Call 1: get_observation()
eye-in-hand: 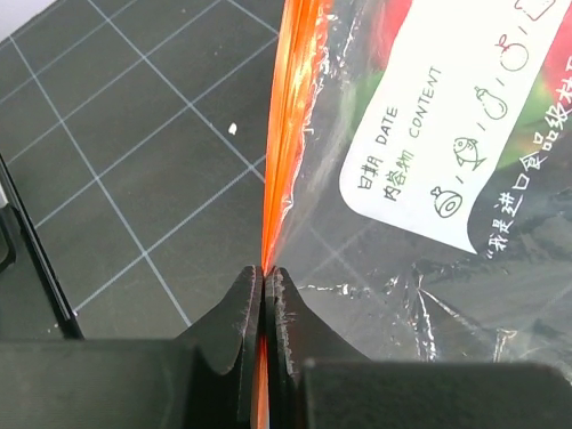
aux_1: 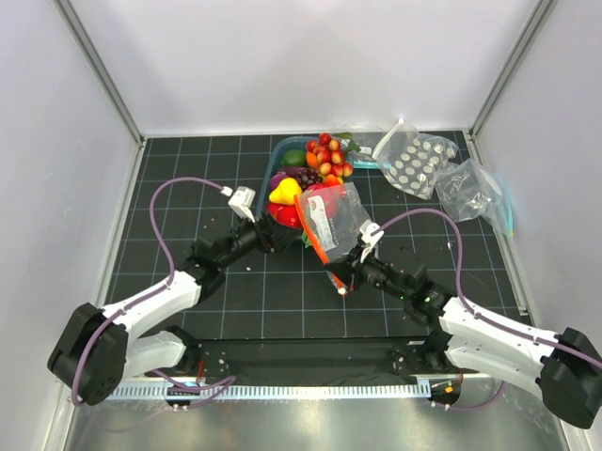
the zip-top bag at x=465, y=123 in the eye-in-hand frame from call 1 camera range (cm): 15.1
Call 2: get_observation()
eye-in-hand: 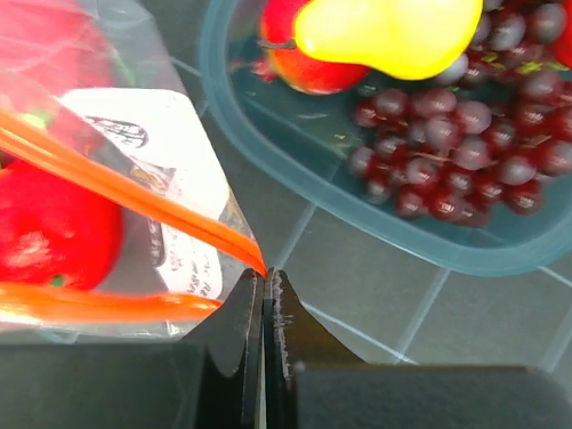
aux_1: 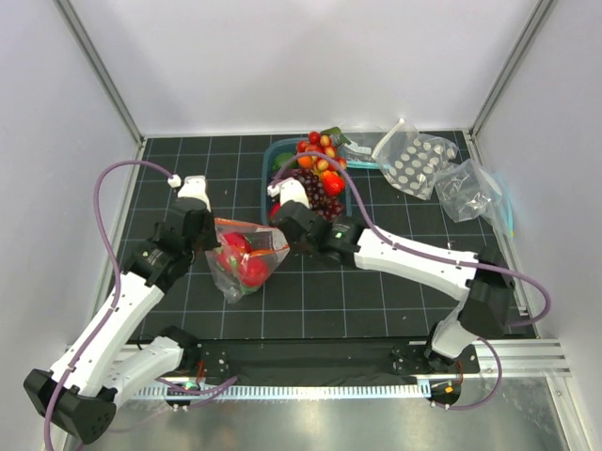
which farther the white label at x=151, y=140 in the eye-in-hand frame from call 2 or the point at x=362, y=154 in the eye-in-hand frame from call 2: point at x=362, y=154 in the eye-in-hand frame from call 2
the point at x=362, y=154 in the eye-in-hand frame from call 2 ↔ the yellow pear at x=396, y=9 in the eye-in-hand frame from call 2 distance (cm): 10.7
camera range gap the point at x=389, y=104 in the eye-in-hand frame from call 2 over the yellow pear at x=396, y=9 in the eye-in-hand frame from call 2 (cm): 8.7
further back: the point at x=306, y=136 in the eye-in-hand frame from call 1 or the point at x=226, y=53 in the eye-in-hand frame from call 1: point at x=226, y=53 in the eye-in-hand frame from call 1
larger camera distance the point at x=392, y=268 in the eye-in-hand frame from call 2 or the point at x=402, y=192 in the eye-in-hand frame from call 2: point at x=392, y=268 in the eye-in-hand frame from call 2
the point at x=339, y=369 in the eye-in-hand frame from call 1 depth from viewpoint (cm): 3.3
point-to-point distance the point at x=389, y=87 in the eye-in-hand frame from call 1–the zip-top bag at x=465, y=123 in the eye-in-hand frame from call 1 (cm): 2.9
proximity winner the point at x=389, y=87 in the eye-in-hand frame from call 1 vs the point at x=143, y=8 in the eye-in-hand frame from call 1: point at x=389, y=87 in the eye-in-hand frame from call 1
